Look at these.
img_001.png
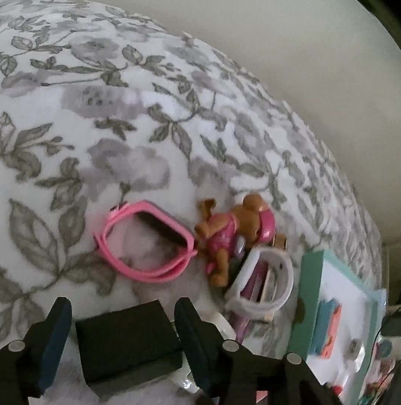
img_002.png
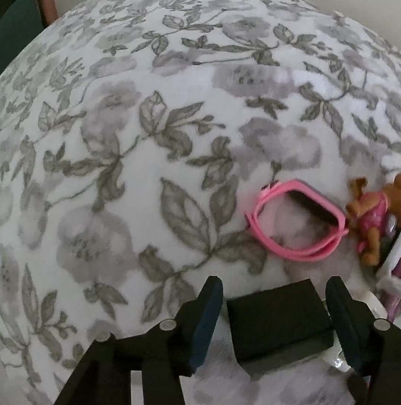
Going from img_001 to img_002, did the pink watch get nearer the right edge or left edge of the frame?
right edge
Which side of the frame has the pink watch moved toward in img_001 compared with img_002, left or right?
left
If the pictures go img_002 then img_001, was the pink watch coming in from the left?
no
